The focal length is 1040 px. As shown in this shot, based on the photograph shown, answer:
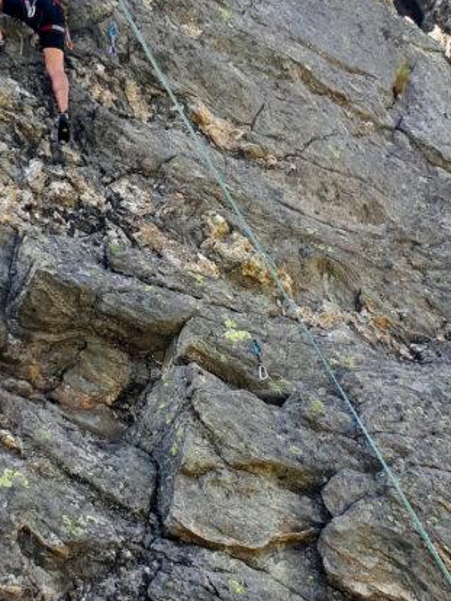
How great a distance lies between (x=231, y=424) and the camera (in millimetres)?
5908

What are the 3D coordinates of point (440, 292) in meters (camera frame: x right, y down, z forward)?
(1.59, -0.07, 8.05)

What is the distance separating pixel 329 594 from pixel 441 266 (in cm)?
351

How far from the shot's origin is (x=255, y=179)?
800 cm

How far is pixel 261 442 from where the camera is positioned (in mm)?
5928

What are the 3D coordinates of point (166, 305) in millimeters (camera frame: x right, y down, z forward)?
(-368, 30, 6378)

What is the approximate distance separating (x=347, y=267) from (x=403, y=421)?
62.1 inches

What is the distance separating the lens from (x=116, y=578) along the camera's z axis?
200 inches

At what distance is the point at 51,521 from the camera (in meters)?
5.09

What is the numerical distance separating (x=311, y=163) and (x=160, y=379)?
2.91 m

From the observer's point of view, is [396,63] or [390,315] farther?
[396,63]

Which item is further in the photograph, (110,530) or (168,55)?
(168,55)

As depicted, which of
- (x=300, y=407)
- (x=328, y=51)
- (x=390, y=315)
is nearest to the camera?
(x=300, y=407)

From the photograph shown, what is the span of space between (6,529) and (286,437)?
5.96 ft

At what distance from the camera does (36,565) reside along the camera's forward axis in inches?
194

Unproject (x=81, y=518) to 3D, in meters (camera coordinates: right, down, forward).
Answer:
(-0.72, 1.09, 5.21)

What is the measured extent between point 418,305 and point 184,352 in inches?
91.8

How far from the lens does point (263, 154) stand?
8.27 m

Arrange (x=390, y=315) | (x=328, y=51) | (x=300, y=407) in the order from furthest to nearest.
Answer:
(x=328, y=51) > (x=390, y=315) > (x=300, y=407)

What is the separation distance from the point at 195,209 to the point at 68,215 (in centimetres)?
102

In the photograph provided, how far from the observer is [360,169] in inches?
342

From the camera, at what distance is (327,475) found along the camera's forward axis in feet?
19.7
